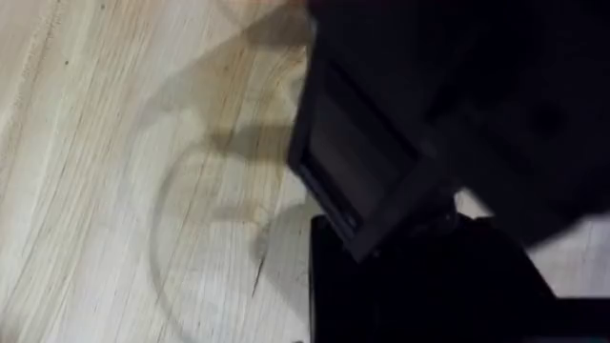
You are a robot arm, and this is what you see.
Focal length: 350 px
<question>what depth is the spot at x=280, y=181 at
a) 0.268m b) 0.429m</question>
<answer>a) 0.268m</answer>
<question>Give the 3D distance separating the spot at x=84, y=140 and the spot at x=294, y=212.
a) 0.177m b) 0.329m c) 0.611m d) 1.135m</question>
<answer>a) 0.177m</answer>
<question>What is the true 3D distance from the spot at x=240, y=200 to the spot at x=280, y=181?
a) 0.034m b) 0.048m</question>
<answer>a) 0.034m</answer>
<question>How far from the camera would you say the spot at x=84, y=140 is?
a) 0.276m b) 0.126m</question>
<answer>a) 0.276m</answer>
